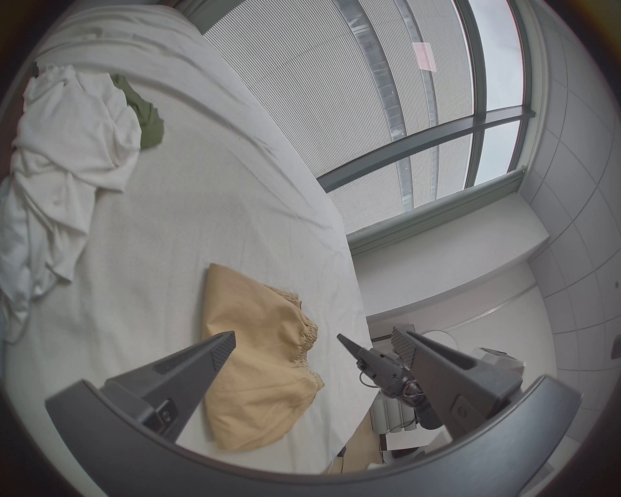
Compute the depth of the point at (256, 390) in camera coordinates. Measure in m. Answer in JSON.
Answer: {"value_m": 0.169}
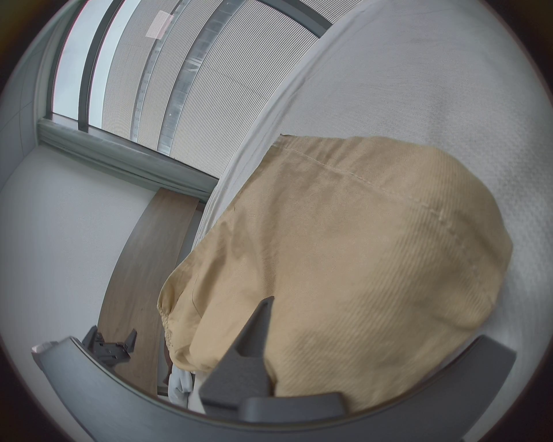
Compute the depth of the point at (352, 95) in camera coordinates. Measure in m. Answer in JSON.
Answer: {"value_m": 0.100}
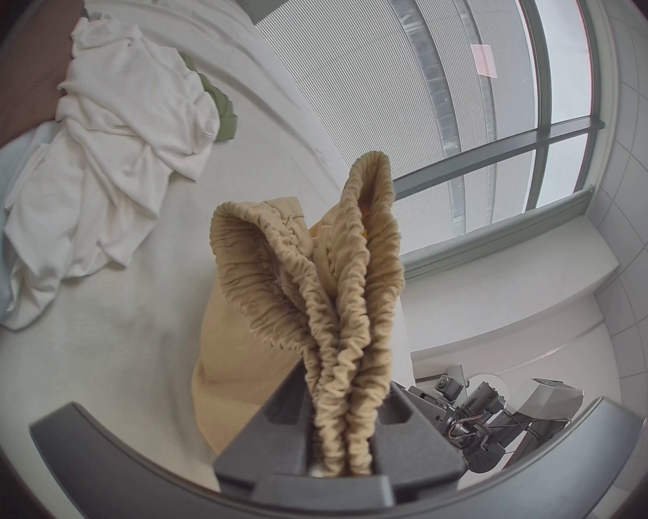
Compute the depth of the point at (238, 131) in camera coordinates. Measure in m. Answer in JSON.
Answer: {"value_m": 0.267}
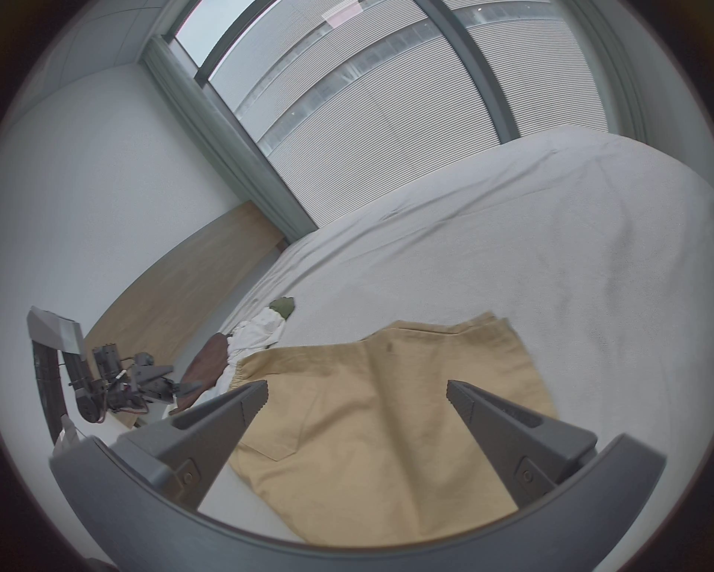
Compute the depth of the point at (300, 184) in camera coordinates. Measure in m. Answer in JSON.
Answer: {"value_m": 1.202}
